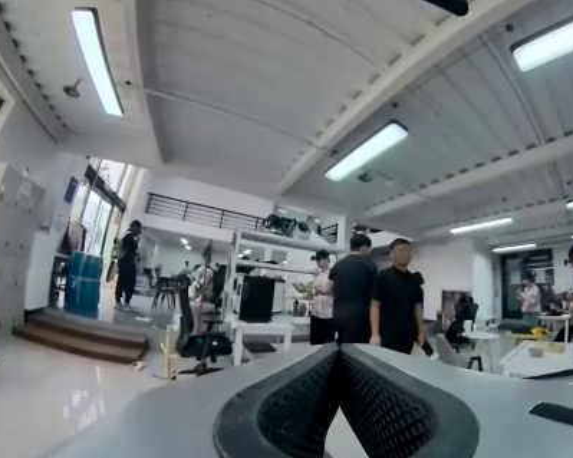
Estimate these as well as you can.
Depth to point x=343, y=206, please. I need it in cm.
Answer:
416.1 centimetres
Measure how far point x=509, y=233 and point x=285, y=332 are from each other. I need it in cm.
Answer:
617.3 centimetres
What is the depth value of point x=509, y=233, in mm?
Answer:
3871 millimetres
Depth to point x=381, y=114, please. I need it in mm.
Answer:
1853 millimetres
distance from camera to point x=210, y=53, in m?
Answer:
1.533 metres
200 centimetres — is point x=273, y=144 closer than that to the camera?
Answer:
nope
